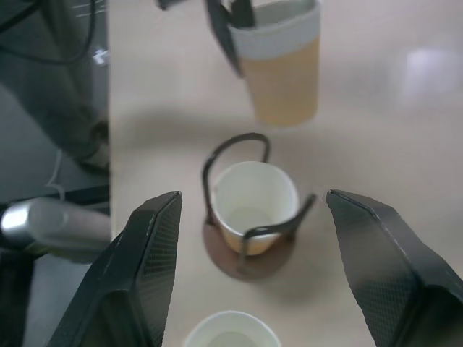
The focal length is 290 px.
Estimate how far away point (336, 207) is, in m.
0.098
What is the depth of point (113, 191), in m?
0.351
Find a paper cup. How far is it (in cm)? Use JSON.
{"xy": [269, 191], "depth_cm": 28.6}
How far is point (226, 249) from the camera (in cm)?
30.8
